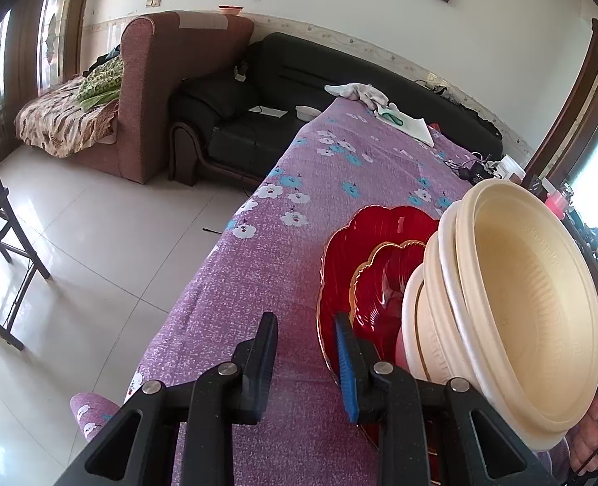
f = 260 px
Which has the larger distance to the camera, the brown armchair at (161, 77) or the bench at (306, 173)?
The more distant is the brown armchair.
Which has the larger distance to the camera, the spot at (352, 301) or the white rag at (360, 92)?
The more distant is the white rag at (360, 92).
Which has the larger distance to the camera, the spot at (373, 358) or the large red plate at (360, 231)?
The more distant is the large red plate at (360, 231).
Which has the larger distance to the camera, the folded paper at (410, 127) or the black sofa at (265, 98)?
The more distant is the black sofa.
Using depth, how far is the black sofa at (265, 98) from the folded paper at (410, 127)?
Close to 106.5 cm.
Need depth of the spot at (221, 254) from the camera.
The spot at (221, 254) sits about 16.8 cm away.
